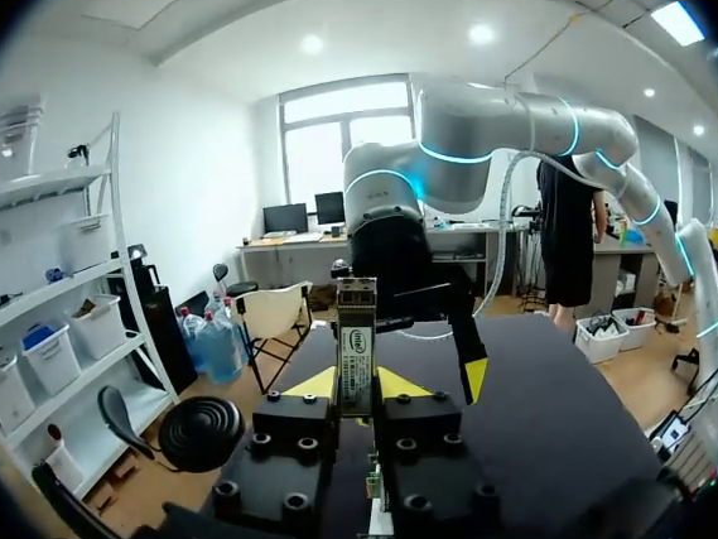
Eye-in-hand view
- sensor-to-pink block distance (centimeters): Can't see any pink block
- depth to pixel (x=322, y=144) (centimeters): 309
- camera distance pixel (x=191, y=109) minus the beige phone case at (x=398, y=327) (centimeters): Not found
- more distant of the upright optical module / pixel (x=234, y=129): pixel (x=234, y=129)
